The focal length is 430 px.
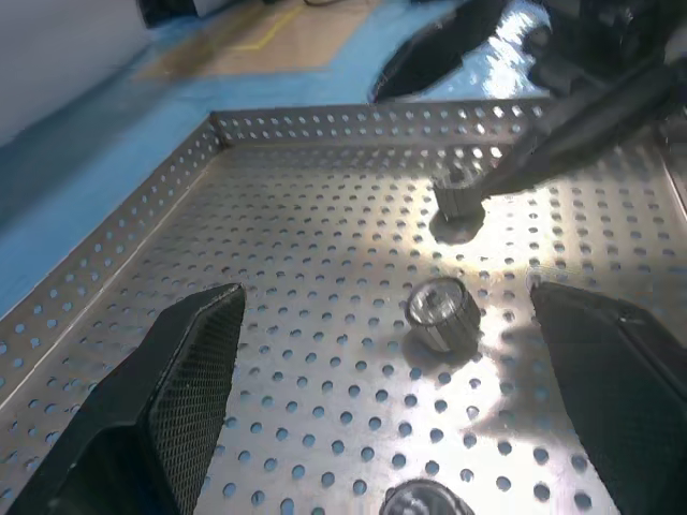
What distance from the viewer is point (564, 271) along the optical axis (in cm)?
23.7

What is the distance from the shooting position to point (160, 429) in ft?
0.201

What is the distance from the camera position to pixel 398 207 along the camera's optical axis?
308 mm

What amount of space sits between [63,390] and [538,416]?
0.877 feet

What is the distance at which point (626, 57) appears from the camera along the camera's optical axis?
16.2cm

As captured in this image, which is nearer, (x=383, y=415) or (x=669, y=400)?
(x=669, y=400)

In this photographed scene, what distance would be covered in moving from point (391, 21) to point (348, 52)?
108mm

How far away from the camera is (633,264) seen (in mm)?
230

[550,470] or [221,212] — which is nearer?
[550,470]

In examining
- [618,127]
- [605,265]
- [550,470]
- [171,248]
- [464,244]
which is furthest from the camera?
[171,248]

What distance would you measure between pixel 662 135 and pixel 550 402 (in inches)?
8.75

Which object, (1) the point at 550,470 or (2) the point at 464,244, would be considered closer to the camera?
(1) the point at 550,470

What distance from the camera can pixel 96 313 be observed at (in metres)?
0.294

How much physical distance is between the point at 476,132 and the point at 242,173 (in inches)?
8.21

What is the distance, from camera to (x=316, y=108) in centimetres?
39.0

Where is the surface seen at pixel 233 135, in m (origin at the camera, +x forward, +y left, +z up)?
(0.428, 0.117, 0.124)

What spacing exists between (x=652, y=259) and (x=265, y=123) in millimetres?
335

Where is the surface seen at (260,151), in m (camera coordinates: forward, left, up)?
(0.408, 0.085, 0.102)

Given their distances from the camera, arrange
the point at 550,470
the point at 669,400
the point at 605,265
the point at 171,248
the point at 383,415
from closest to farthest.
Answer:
the point at 669,400 < the point at 550,470 < the point at 383,415 < the point at 605,265 < the point at 171,248

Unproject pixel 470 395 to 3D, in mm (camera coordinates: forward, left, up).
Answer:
(199, -58, -66)

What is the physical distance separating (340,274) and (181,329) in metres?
0.201

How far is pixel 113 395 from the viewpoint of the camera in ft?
0.202

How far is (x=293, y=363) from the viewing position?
0.232 m
